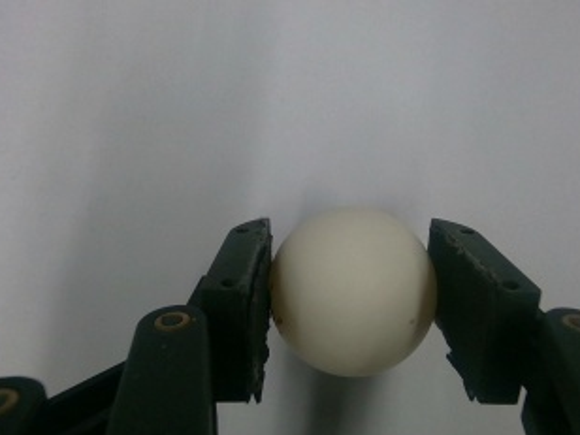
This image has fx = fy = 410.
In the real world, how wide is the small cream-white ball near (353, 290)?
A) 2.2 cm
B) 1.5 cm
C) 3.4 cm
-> C
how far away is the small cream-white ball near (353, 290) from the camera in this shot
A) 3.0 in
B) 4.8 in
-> A
